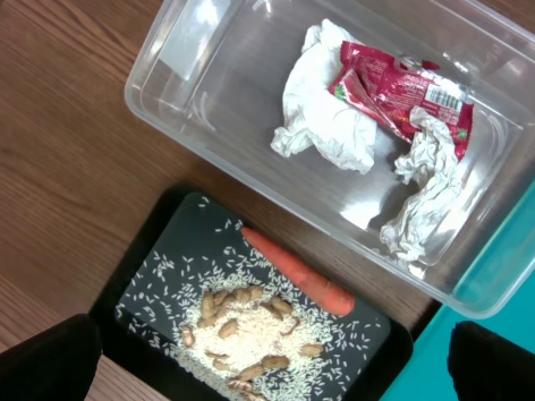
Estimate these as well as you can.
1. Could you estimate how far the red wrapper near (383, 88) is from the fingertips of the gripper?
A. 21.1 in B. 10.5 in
B
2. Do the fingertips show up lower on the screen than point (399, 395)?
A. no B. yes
A
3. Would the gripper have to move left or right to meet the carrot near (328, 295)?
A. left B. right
B
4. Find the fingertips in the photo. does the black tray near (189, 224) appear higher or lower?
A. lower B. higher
B
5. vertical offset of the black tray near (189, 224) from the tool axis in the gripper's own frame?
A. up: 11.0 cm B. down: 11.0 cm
B
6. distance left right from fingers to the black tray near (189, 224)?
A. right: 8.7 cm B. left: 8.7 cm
B
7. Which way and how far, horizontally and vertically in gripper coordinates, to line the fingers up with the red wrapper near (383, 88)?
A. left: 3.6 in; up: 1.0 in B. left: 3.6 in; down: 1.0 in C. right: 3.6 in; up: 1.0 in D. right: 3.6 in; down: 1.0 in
C
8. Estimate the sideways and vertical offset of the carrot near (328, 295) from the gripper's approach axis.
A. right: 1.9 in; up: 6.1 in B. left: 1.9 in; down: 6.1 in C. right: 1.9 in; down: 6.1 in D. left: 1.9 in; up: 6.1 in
C
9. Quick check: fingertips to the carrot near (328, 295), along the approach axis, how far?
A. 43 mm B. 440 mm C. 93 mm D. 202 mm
D
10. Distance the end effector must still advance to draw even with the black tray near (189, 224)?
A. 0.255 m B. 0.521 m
A
